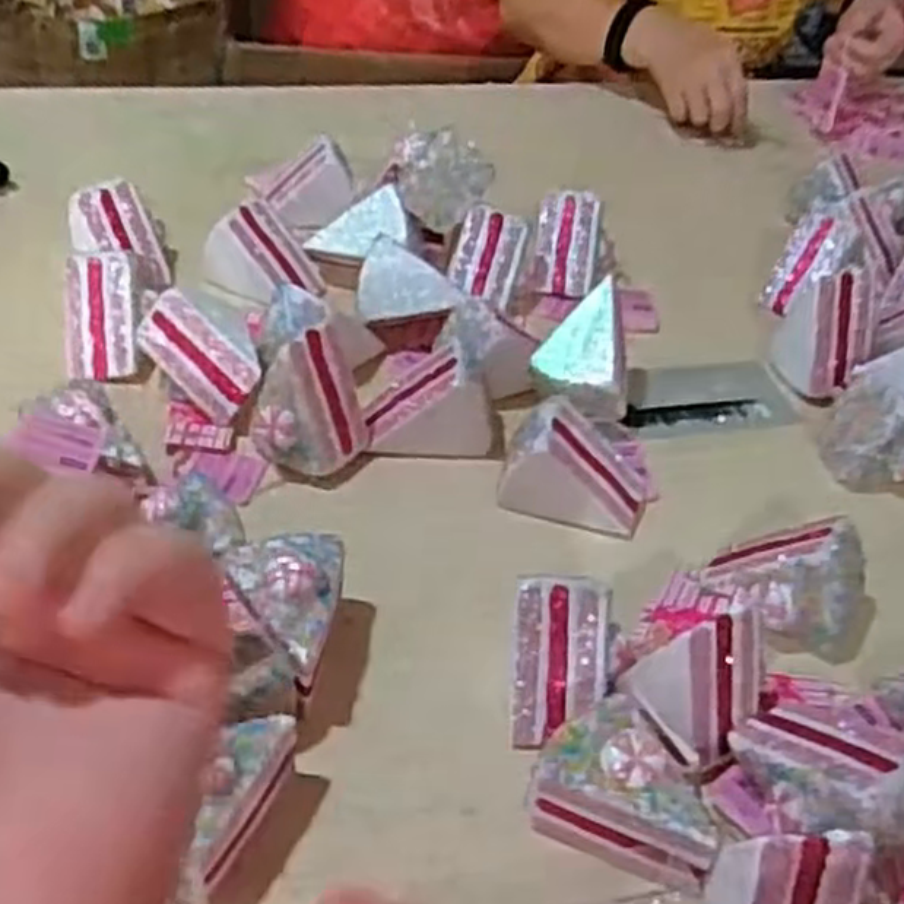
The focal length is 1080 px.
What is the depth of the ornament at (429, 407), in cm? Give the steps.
Edges: (364, 407), (491, 407)
Physical size ~ 8.4 cm
Size in the image = 491 - 364 = 127 px
Distance = focal length * physical size / size in the image = 1080 * 8.4 / 127 = 71.4 cm
